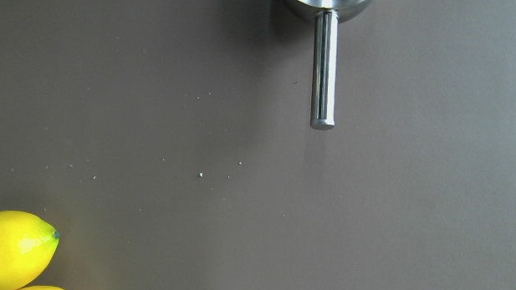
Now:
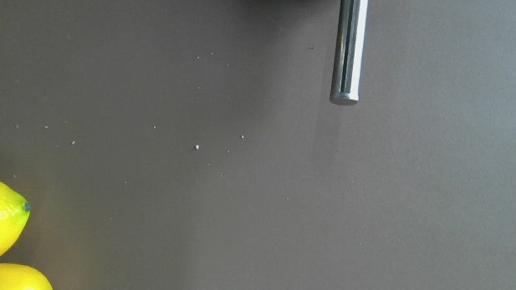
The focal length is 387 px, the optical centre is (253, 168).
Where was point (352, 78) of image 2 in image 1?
[327, 107]
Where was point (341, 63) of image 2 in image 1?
[317, 94]
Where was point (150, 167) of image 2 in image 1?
[161, 195]
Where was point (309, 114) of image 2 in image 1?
[297, 140]
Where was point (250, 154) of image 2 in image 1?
[248, 178]
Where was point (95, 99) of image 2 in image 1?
[112, 139]
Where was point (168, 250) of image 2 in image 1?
[180, 268]
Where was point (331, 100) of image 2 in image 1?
[311, 126]
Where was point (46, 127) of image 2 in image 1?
[71, 165]
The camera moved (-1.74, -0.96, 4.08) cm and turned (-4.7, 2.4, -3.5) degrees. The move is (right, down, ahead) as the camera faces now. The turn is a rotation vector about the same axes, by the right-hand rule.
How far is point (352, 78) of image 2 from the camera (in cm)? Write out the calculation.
Same point in image 1: (327, 107)
Lens distortion: small
With the camera's turn undone = (327, 107) rotated by (4.7, -2.4, 3.5) degrees = (316, 79)
Parallax in x = 316 − 352 = -36 px
Pixels from centre = 316 − 253 = 63 px
Depth = (focal length × move right − pixels from centre × move ahead) ÷ parallax = (387 × (-1.74) − 63 × 4.08) ÷ (-36) = (-673.38 − 257.04) ÷ (-36) = -930.42 ÷ (-36) = 25.8 cm
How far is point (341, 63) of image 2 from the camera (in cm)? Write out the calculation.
Same point in image 1: (317, 94)
Lens distortion: small
With the camera's turn undone = (317, 94) rotated by (4.7, -2.4, 3.5) degrees = (307, 65)
Parallax in x = 307 − 341 = -34 px
Pixels from centre = 307 − 253 = 54 px
Depth = (focal length × move right − pixels from centre × move ahead) ÷ parallax = (387 × (-1.74) − 54 × 4.08) ÷ (-34) = (-673.38 − 220.32) ÷ (-34) = -893.7 ÷ (-34) = 26.3 cm
